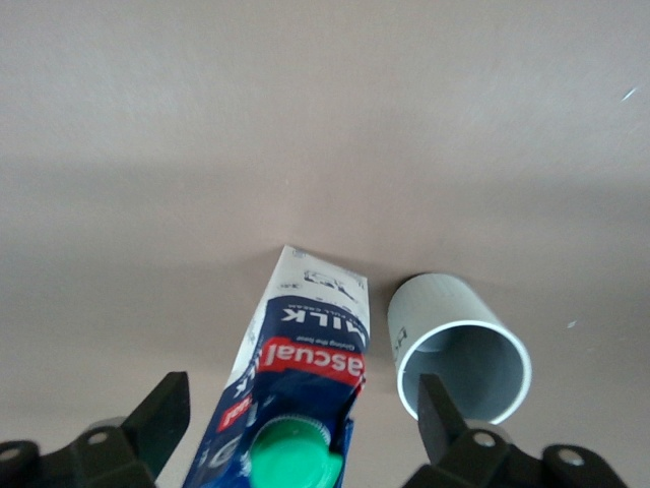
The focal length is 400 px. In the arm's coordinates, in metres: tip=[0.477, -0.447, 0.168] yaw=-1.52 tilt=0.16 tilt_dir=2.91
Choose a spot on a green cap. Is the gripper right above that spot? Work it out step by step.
Green cap: pixel (291, 456)
Spot straight below the gripper: (303, 397)
Gap right in the picture: about -0.003 m
Gap up in the picture: about -0.010 m
Picture right, in the arm's axes = (cos(yaw), sin(yaw)) = (cos(-1.52), sin(-1.52)) = (0.051, -0.999)
Picture up, in the arm's axes = (-sin(yaw), cos(yaw)) = (0.999, 0.051)
Move = gap right * picture right + gap up * picture up = -0.003 * (0.051, -0.999) + (-0.010) * (0.999, 0.051) = (-0.010, 0.002) m
Goal = tip + move = (0.477, -0.447) + (-0.010, 0.002) = (0.467, -0.445) m
Length of the move = sqrt((-0.010)^2 + 0.002^2) = 0.010 m
Lined up (within 0.02 m)? 0.010 < 0.02, so yes
